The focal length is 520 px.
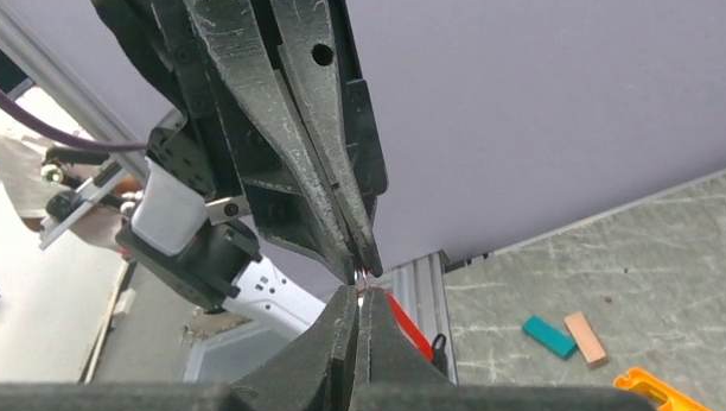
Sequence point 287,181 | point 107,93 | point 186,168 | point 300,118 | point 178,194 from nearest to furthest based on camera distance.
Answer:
1. point 300,118
2. point 287,181
3. point 186,168
4. point 178,194
5. point 107,93

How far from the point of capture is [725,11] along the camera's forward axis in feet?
2.051

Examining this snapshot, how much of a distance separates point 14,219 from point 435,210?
265.2 centimetres

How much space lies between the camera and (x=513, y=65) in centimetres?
67.1

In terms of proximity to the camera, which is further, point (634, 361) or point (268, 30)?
point (634, 361)

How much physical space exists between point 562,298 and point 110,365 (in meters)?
2.496

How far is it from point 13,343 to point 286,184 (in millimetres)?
2784

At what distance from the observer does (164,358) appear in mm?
2365

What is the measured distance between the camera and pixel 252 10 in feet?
0.604

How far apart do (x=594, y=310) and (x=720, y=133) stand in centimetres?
32.6

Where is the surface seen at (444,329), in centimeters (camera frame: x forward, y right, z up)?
(76.8, 12.4, -18.8)

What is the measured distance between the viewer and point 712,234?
668 millimetres

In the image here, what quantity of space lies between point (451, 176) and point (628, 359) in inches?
13.62

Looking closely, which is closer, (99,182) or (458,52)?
(458,52)

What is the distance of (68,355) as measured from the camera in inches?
102.49

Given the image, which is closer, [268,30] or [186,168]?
[268,30]

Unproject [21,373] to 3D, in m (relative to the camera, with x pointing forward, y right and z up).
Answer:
(2.366, -1.569, -0.774)

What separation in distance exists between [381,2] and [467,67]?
139mm

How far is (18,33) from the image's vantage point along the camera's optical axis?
0.626 meters

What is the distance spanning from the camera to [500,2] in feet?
2.045

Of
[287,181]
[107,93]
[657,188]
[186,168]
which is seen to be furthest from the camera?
[657,188]

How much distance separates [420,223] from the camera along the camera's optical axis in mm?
839

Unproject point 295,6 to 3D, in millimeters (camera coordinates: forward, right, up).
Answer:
(184, -23, 69)
